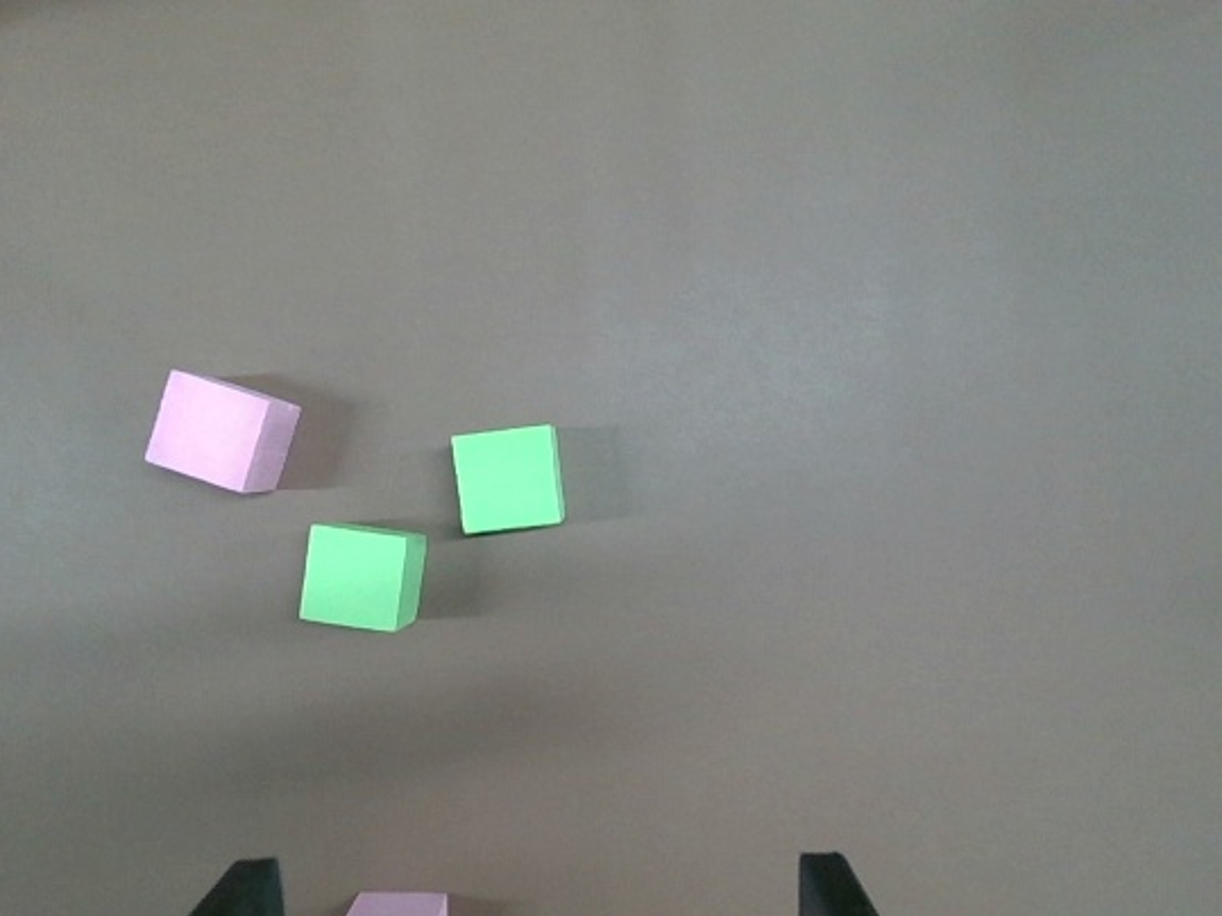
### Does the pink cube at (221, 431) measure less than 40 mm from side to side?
No

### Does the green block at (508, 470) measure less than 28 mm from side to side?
No

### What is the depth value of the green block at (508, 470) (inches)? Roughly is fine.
The depth is 21 in.

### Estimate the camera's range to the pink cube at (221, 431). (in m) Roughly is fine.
Depth: 0.53 m.

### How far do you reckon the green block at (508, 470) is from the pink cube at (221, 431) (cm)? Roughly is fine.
They're about 18 cm apart.

